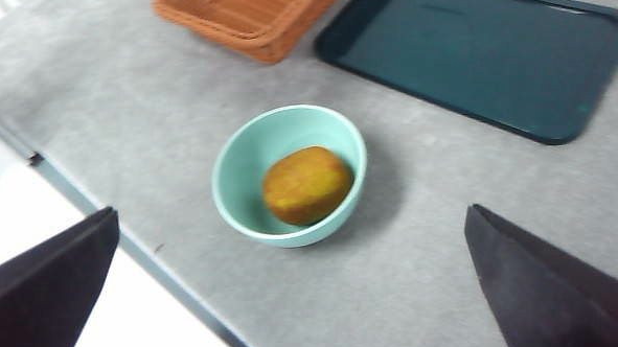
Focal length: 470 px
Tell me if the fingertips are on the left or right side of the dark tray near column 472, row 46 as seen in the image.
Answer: left
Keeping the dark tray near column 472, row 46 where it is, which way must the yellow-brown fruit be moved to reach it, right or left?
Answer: right
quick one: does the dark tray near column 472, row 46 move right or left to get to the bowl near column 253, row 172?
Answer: left
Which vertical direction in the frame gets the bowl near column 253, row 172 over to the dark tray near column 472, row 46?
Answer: up
